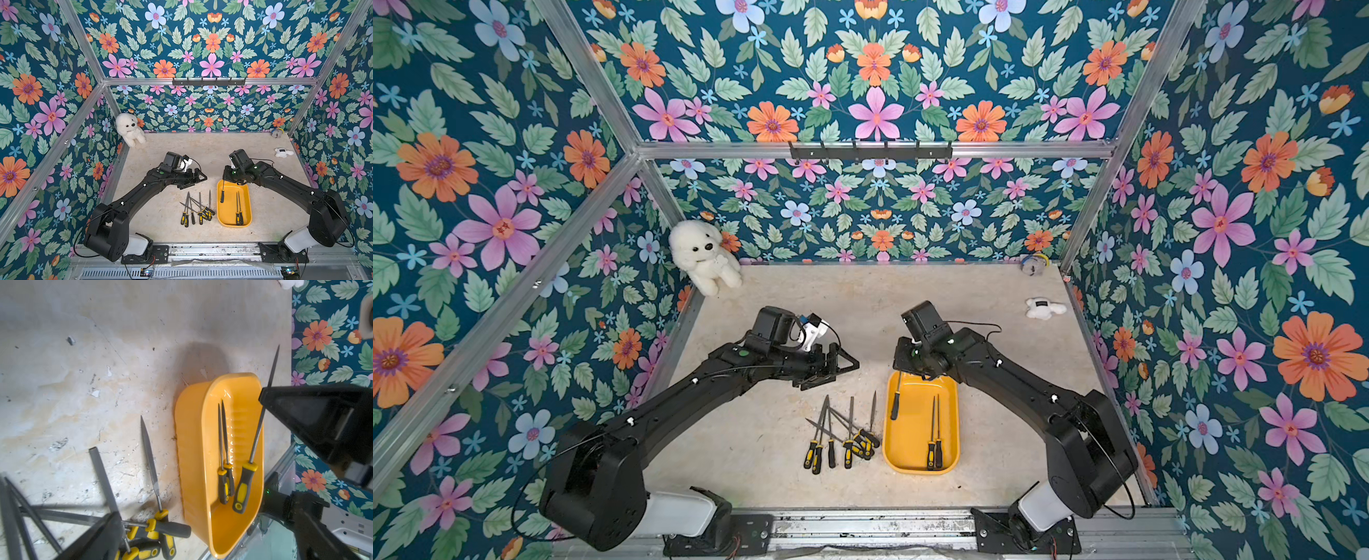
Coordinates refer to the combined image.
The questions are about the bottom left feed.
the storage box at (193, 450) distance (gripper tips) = 5.5 in
